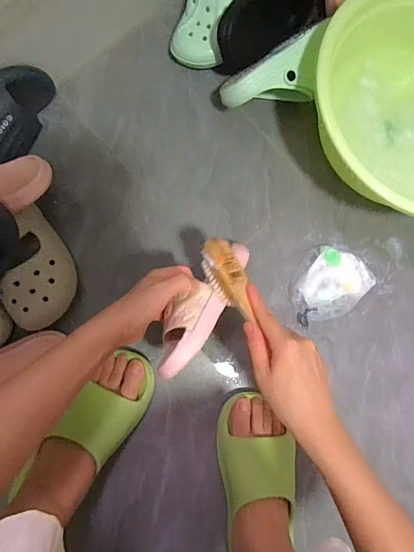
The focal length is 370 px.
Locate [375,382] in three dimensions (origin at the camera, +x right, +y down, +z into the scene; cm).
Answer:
(27.4, 17.2, 59.7)

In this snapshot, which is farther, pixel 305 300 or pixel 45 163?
pixel 305 300

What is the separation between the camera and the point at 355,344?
0.596 meters

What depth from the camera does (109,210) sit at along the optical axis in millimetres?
570

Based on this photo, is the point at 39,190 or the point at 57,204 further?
the point at 57,204

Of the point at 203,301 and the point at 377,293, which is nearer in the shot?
the point at 203,301

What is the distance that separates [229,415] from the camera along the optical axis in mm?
542

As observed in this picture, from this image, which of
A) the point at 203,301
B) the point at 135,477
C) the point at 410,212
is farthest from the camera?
the point at 135,477

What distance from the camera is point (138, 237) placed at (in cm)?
57.2

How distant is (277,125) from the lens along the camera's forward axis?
60.7cm

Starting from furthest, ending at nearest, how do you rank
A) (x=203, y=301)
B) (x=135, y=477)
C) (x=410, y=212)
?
(x=135, y=477) → (x=410, y=212) → (x=203, y=301)

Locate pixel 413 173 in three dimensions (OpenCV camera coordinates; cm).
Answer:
(35.2, -17.5, 60.3)

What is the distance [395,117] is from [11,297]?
0.668 m

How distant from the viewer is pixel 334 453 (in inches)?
13.56

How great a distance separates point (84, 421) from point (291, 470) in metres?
0.293

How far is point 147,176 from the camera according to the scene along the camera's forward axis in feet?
1.902

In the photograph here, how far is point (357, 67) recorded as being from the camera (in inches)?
23.59

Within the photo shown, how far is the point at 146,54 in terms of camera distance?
594 mm

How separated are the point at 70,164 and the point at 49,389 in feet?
1.200

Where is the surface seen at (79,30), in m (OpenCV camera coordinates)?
(-0.180, -0.348, 0.503)

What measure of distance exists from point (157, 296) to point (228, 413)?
24.2cm

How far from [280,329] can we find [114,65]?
0.508m

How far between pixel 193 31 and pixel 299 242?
372mm
